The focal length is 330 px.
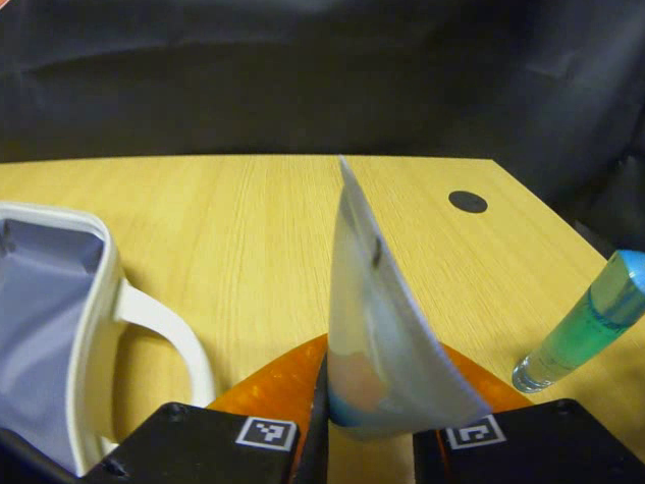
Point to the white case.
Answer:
[22, 316]

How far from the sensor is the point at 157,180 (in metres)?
0.372

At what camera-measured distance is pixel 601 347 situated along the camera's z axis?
0.120 metres

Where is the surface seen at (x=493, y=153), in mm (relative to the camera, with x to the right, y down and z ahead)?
(282, -163, 467)

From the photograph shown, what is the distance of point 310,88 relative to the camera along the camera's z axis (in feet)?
1.237

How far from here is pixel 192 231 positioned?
306 millimetres

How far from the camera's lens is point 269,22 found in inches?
12.06

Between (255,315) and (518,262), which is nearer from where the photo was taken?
(255,315)

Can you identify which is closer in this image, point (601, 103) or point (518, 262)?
point (518, 262)

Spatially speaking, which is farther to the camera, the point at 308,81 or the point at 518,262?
the point at 308,81

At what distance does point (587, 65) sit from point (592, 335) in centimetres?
54.5

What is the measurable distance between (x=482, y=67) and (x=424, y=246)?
0.319m

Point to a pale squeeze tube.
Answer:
(374, 326)

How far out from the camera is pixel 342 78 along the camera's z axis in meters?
0.371

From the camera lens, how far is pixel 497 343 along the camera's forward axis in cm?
21.9

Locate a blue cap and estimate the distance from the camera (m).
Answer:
[642,277], 0.092 m

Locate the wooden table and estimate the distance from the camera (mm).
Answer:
(236,234), 307 mm

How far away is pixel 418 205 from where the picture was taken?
1.206 ft

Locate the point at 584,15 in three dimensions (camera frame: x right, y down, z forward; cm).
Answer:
(41.8, -41.4, 27.3)

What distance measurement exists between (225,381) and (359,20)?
0.441 metres

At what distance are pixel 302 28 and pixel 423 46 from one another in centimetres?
16.4
